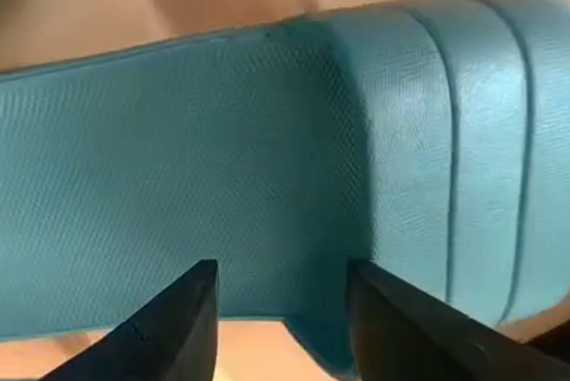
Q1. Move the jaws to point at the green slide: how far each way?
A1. right 36 mm; up 28 mm

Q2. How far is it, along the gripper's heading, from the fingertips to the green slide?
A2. about 19 mm

